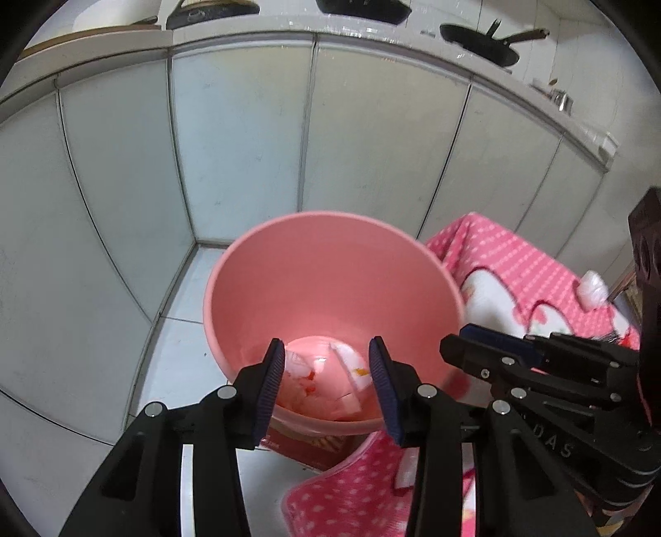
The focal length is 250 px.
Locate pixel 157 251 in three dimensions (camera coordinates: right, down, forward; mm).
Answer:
(-478, -82, 590)

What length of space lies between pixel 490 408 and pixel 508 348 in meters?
0.074

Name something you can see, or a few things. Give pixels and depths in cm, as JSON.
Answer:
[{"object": "pink dotted cloth", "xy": [516, 264], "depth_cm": 27.9}, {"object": "red box", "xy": [313, 447], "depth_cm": 31.1}, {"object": "pink plastic bin", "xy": [330, 272], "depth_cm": 32.3}]

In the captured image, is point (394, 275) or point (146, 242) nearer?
point (394, 275)

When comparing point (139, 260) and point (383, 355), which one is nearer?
point (383, 355)

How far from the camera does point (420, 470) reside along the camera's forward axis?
5.0 centimetres

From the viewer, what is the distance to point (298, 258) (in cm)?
29.9

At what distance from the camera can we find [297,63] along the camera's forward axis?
1.402 ft

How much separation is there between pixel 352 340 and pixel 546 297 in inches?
12.11

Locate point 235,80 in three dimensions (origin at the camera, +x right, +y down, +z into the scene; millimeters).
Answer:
(-230, -490, 447)

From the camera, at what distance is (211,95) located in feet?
1.536

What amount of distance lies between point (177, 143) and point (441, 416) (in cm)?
80.6

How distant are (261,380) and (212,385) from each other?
60.6 cm

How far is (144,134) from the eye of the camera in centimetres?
40.7

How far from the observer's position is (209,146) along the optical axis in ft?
1.894

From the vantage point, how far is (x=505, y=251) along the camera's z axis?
0.291 m

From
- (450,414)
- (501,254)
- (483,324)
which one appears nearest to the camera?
(450,414)

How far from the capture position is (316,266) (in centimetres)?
31.6
